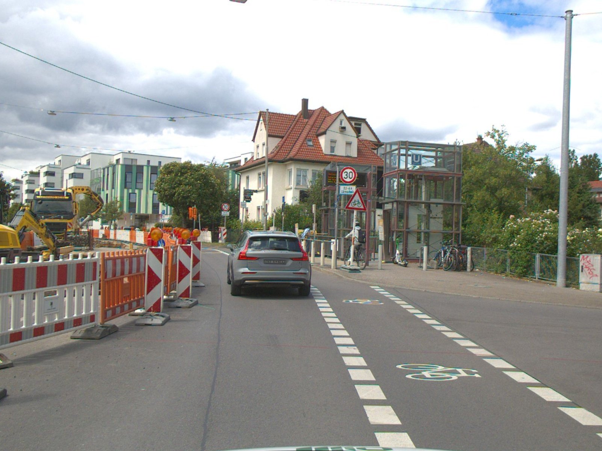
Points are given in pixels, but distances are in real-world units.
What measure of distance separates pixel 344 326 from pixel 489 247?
1441cm

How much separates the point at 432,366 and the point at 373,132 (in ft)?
185

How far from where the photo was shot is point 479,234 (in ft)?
85.6

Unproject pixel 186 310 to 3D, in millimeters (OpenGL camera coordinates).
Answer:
(-2204, -1564, -11790)

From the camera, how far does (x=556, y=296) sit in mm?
16098

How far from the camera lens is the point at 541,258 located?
20351mm

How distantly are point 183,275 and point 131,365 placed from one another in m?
5.57

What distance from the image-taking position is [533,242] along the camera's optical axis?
21.0 meters

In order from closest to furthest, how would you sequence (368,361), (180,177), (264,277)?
(368,361)
(264,277)
(180,177)

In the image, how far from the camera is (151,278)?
9918 mm

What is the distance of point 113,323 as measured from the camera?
928 cm

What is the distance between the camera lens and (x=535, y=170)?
40.5m

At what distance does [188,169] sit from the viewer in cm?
5661

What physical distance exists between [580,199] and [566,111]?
56.5 m

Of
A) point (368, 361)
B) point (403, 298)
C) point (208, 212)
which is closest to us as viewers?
point (368, 361)

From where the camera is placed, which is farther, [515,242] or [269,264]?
[515,242]

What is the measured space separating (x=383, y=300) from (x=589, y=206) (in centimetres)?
6554

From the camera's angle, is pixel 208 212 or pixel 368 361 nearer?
pixel 368 361

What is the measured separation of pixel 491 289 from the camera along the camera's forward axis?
17.2 metres

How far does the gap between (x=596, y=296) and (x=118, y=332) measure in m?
13.3

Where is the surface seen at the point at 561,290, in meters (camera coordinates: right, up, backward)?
(7.65, -1.82, -17.69)

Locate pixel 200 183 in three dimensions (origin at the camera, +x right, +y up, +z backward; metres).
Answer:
(-9.17, 3.67, -55.67)

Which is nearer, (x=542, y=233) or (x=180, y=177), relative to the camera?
(x=542, y=233)
